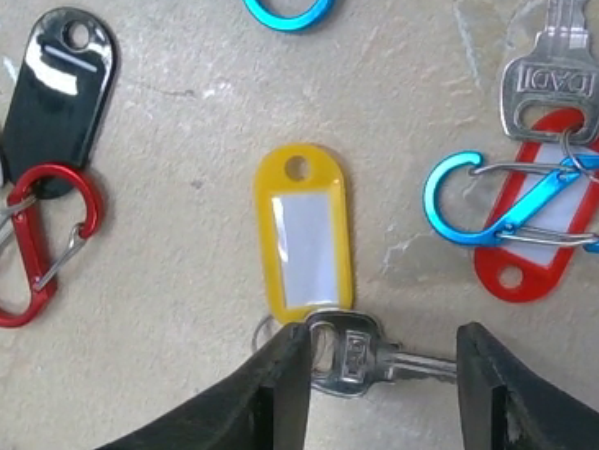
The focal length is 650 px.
Suppose the camera were aimed squarely at the yellow tag @ <298, 187>. Which way, right or left, should it pan to center the red tag @ <519, 272>?
Right
If the goal is to get the blue clip @ <509, 228> nearer the photo's vertical midline, should I tap its left or right side?
Right
Would pulling the silver key @ <560, 76> to the left bring it closer to the centre of the photo?
Yes
Measuring in pixels up from the bottom edge of the photo, is the silver key @ <560, 76> at a lesser height than the red clip @ <28, 234>?
No
If I flick the silver key @ <560, 76> sideways toward whichever left-or-right border of the image is farthest, does it go left or right?
Left
Reading the photo row by row from the top, which of the red tag @ <519, 272> or the yellow tag @ <298, 187> would you reach first?
The yellow tag
